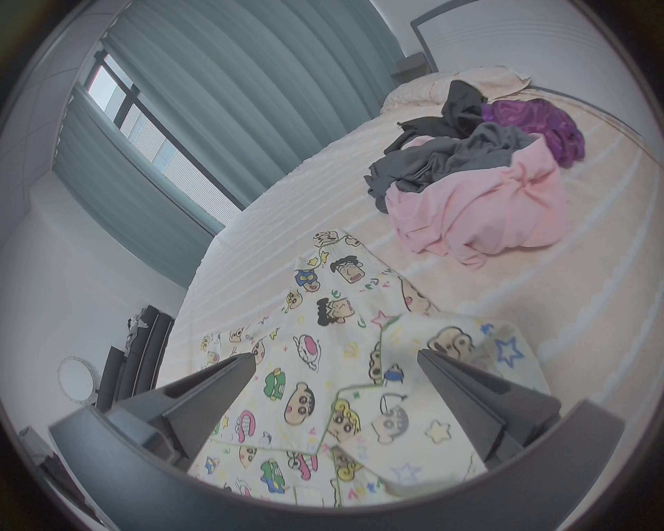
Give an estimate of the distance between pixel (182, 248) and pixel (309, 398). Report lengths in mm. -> They're about 2192 mm apart.
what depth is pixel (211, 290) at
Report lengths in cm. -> It's 61.7 cm away.
